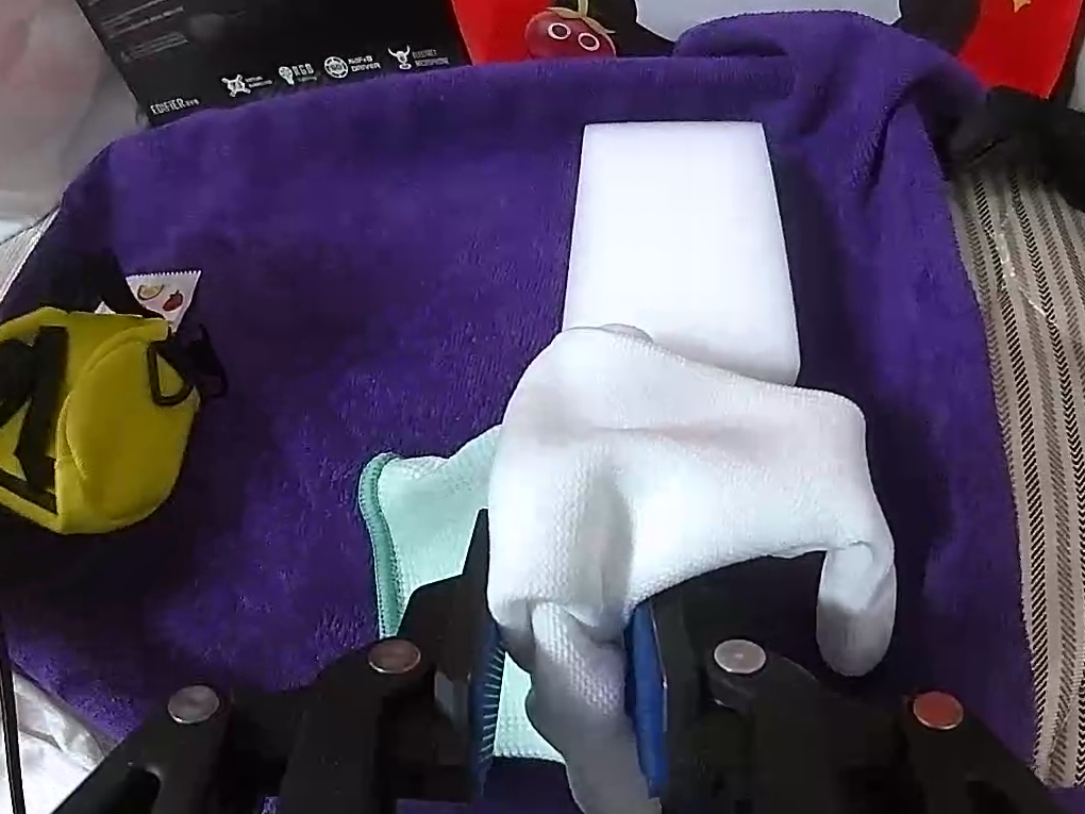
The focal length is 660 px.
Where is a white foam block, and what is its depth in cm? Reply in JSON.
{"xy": [680, 238], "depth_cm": 14.5}
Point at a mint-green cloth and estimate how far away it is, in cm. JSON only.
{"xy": [424, 526], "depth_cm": 13.5}
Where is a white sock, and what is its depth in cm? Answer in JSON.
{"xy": [690, 472], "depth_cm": 8.8}
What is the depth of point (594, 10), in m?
0.199
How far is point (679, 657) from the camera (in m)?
0.079
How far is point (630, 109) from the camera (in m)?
0.187
